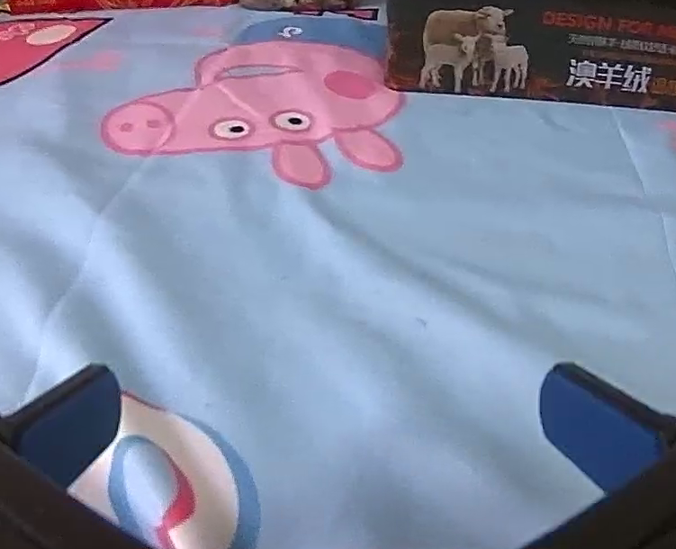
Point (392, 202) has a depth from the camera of 11.1 inches.
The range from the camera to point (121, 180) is 11.6 inches.
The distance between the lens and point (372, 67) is 15.2 inches.
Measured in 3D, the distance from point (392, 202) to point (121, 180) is 4.9 inches.
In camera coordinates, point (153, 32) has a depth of 17.1 inches.
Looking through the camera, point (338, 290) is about 9.6 inches away.
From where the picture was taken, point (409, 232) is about 10.5 inches away.
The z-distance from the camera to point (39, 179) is 11.6 inches.
